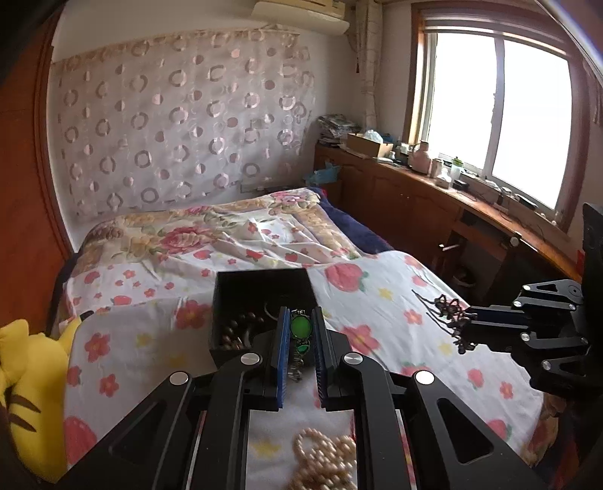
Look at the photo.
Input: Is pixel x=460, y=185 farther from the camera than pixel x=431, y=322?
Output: yes
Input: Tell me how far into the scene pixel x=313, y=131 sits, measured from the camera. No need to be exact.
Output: 2.0 m
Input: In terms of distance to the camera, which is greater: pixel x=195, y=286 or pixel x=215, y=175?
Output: pixel x=215, y=175
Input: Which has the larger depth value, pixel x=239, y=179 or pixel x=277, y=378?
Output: pixel x=239, y=179
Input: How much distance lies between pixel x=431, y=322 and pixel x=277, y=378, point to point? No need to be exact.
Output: 0.3 m
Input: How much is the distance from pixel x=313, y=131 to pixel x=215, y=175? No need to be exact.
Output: 1.0 m
